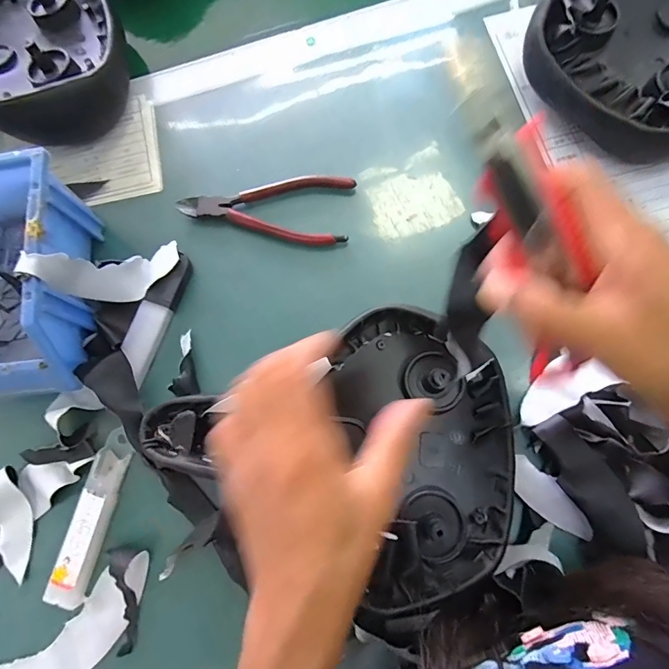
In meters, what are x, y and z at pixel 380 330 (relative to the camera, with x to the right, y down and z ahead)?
(0.031, -0.003, 0.279)

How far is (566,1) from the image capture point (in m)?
0.331

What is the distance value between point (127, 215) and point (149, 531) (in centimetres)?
27.4

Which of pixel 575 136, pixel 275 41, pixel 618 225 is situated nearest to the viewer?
pixel 618 225

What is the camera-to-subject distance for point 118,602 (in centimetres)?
30.0

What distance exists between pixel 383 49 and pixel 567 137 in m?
0.194

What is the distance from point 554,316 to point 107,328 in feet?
1.063

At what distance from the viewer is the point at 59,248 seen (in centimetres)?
32.6

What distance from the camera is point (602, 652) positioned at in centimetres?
16.6

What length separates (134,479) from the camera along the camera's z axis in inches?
12.74

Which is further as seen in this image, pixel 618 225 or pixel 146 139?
pixel 146 139

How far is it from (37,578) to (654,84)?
0.612 meters

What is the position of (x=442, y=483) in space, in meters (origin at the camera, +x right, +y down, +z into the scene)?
(0.071, 0.099, 0.273)

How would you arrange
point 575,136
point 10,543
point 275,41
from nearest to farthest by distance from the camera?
point 10,543, point 575,136, point 275,41

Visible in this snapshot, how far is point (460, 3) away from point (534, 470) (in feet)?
1.489

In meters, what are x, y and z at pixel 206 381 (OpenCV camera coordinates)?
(-0.106, 0.039, 0.340)

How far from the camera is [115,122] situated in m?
0.404

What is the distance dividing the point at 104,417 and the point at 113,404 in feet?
0.075

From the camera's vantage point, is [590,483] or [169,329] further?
[169,329]

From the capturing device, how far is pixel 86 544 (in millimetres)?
307

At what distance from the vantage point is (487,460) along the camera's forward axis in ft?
0.907

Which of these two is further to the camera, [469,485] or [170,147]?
[170,147]

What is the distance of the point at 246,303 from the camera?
361 millimetres
